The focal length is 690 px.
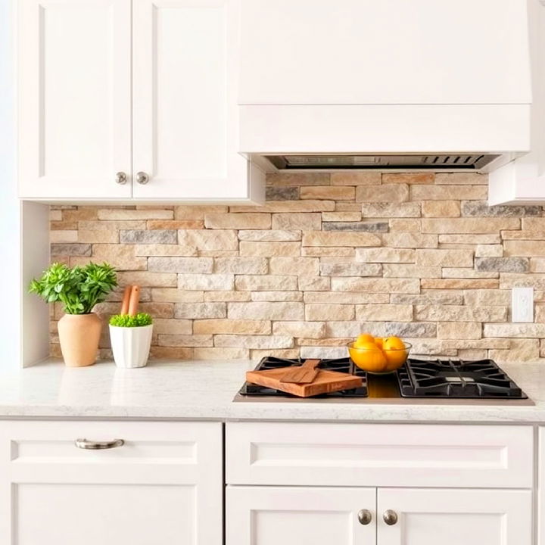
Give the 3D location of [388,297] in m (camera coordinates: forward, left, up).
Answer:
(2.49, -0.42, -0.09)

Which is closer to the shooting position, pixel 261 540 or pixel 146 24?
pixel 261 540

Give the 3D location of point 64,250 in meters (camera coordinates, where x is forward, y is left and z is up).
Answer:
(2.57, 0.78, 0.08)

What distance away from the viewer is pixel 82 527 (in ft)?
6.19

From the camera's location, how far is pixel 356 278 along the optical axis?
250cm

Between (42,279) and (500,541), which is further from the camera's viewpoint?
(42,279)

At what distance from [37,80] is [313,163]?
95 cm

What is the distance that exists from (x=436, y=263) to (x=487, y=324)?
284mm

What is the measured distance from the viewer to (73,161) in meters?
2.22

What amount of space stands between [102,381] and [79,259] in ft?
2.00

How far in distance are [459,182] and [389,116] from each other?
633 millimetres

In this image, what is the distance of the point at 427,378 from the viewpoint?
2.05m

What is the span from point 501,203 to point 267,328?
0.93 m

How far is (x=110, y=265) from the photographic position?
8.39 feet

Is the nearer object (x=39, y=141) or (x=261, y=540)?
(x=261, y=540)

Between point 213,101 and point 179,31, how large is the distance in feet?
0.81

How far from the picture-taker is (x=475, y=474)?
1.80 meters

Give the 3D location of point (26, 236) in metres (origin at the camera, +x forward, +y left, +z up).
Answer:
(2.38, 0.85, 0.12)

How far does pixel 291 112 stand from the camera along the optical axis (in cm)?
196

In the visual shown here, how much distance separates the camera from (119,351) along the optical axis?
2.34 metres

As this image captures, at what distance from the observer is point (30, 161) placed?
7.29ft
